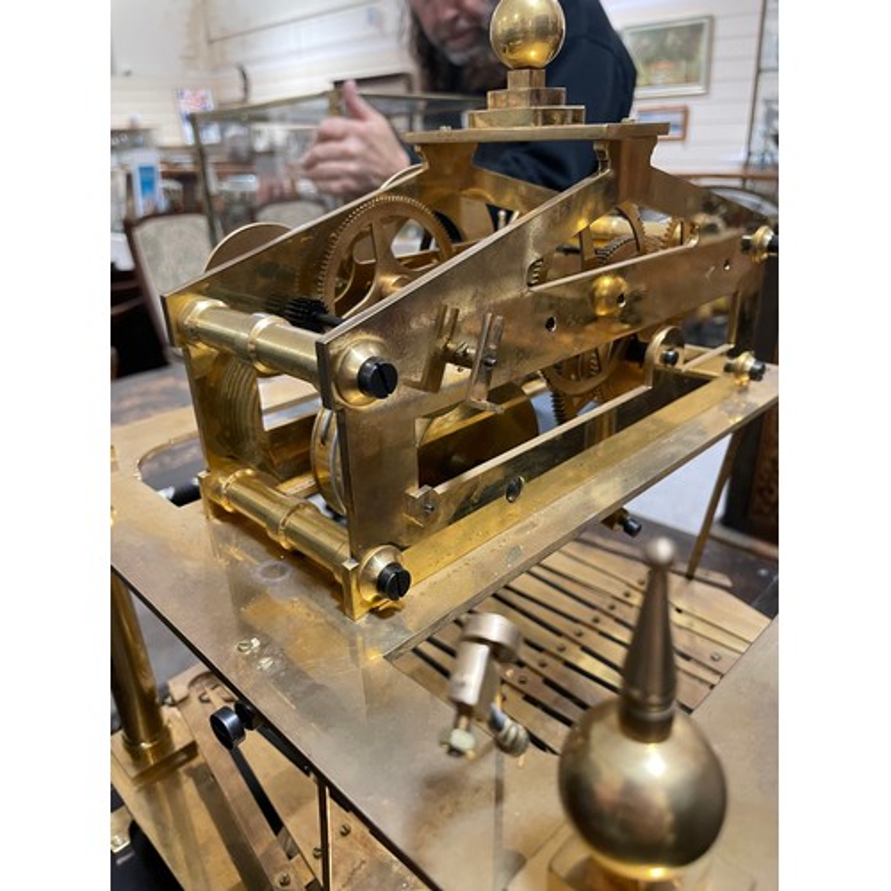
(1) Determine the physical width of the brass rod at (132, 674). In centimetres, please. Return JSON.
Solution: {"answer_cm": 1.8}
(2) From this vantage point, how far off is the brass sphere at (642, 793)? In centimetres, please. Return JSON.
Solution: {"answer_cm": 25.5}
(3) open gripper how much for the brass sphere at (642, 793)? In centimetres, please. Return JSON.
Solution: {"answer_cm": 4.3}
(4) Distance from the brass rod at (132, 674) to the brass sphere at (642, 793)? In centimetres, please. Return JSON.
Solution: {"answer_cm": 26.8}
